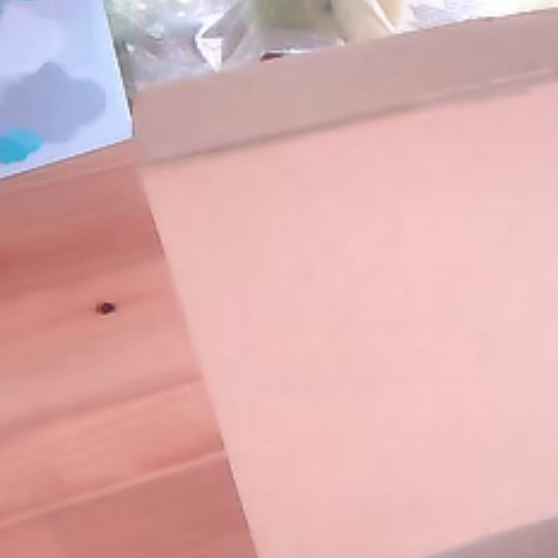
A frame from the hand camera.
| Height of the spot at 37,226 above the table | 0.0 cm |
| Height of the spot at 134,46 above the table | 4.5 cm |
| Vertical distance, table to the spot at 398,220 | 14.7 cm |
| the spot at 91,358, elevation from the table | 0.0 cm |
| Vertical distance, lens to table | 35.3 cm |
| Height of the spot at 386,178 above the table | 15.4 cm |
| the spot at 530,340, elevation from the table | 12.2 cm |
